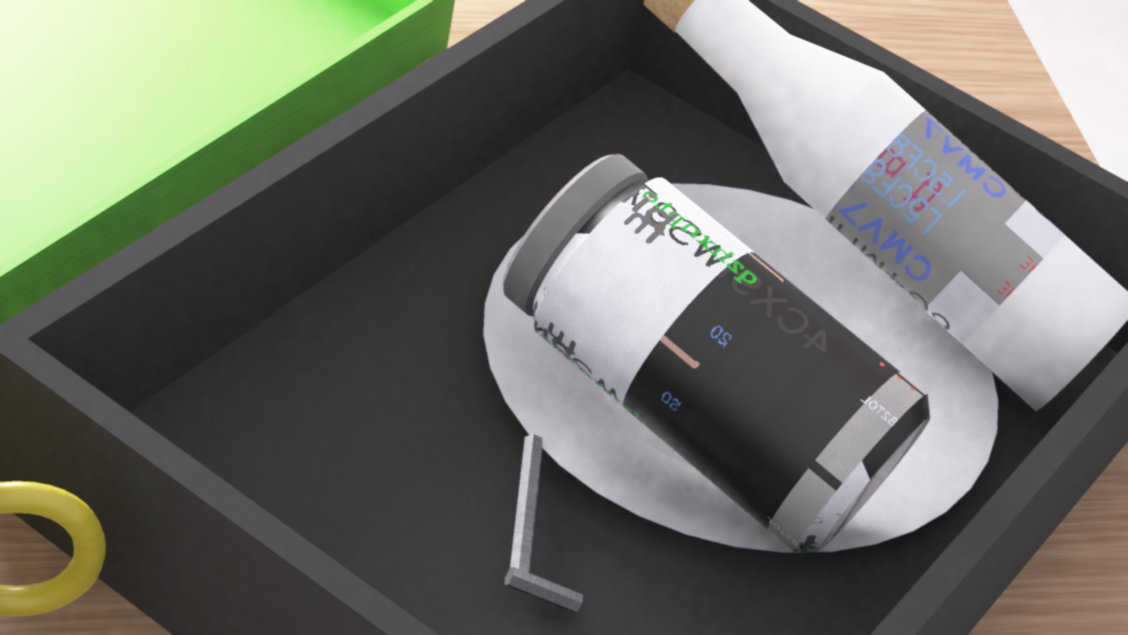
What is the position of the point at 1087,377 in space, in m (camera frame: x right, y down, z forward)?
(0.221, 0.025, 0.921)

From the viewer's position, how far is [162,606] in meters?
0.74

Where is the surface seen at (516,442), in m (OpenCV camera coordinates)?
(-0.018, 0.048, 0.835)

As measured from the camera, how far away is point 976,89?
1.07 m

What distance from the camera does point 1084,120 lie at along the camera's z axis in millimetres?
2308

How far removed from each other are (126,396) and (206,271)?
5.5 cm

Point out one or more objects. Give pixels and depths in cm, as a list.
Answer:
- bottle (913,199): 86.0 cm
- jar (715,351): 76.0 cm

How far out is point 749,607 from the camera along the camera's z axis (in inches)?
31.25

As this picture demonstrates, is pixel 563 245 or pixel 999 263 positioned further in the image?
pixel 999 263

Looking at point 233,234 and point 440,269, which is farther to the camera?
point 440,269

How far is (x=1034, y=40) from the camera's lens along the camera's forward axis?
2.41 meters

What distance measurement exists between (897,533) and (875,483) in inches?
1.61

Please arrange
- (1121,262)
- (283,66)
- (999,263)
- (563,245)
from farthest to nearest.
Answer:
(283,66), (1121,262), (999,263), (563,245)

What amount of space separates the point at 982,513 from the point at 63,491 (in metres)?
0.31

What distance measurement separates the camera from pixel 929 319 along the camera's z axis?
911mm

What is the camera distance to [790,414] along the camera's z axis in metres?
0.75

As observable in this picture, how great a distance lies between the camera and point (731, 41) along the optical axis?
88.6 cm

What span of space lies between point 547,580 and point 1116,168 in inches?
63.51
